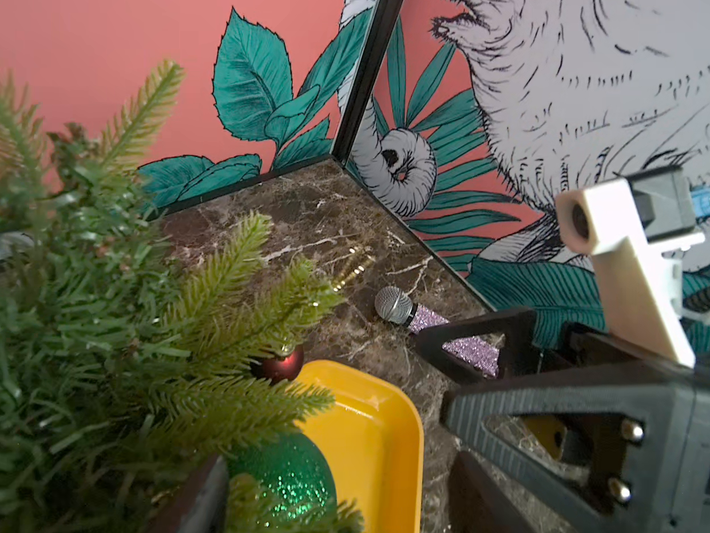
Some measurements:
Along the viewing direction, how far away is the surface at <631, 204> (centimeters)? 17.7 cm.
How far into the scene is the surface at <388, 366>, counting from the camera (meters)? 0.562 m.
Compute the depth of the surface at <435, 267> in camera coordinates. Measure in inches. 28.5 in.
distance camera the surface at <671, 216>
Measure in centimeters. 17.7 cm.
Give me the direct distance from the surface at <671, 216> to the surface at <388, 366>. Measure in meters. 0.425 m.
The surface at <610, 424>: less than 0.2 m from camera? Yes.
